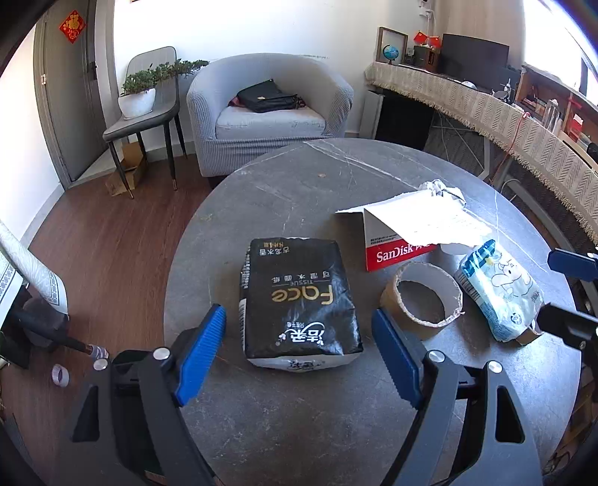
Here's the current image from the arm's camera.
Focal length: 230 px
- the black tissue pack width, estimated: 57 mm.
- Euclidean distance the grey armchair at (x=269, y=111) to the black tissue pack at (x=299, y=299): 1068 mm.
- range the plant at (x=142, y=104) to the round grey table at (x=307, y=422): 1358 mm.
